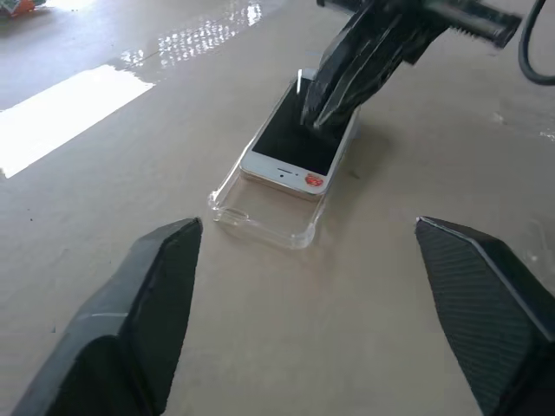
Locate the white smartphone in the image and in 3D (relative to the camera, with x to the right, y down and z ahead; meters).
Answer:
(296, 141), at (0.012, -0.044, 0.223)

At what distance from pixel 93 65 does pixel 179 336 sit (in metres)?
0.277

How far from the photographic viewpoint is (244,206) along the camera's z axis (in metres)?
0.191

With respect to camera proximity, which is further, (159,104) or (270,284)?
(159,104)

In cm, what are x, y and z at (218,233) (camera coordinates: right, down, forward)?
(-3.0, 1.2, 17.8)

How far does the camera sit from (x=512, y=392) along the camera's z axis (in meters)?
0.062

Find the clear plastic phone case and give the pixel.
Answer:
(268,212)

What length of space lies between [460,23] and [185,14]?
0.284 m

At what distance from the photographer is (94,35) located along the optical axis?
0.306 m

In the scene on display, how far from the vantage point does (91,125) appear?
0.227 m

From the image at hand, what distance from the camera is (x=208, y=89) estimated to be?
269 millimetres

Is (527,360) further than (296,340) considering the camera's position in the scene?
No

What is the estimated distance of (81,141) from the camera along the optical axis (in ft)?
0.709

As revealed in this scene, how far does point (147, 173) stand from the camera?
8.07 inches

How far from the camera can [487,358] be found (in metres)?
0.068

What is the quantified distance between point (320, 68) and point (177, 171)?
102 millimetres

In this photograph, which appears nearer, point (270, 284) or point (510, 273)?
point (510, 273)

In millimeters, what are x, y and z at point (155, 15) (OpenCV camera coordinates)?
(-123, -196, 341)

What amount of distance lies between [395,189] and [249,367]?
0.438 feet
